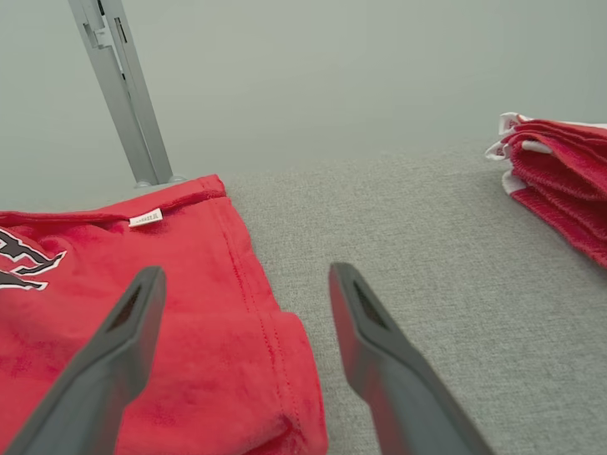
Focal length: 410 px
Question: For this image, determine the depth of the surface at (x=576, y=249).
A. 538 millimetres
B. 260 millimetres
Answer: B. 260 millimetres

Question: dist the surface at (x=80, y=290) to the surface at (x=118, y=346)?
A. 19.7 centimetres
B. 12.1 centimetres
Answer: A. 19.7 centimetres

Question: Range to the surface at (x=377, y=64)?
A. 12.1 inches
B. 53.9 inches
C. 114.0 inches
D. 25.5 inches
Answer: D. 25.5 inches

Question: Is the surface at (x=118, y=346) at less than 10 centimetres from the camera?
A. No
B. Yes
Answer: B. Yes

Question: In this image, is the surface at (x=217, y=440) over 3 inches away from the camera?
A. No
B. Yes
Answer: B. Yes

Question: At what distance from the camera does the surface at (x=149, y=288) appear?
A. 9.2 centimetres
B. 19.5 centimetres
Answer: A. 9.2 centimetres

